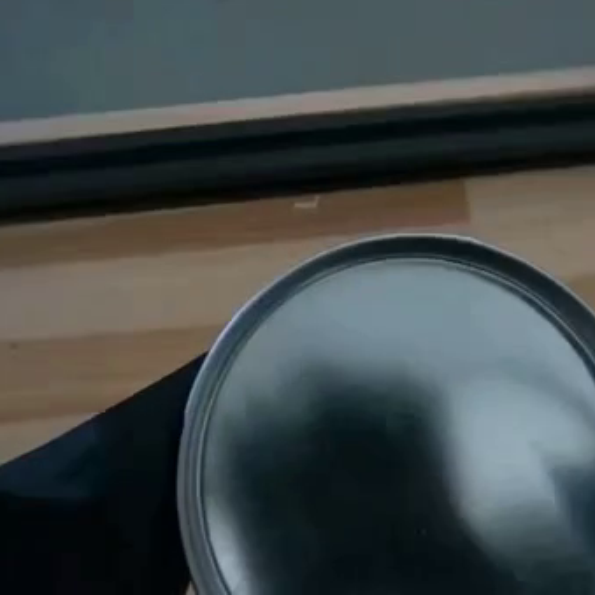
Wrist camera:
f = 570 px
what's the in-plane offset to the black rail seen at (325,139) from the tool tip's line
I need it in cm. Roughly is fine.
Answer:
I'd say 2 centimeters to the left and 4 centimeters up.
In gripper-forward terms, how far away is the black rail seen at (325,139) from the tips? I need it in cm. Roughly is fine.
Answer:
The black rail seen at (325,139): 10 centimeters.
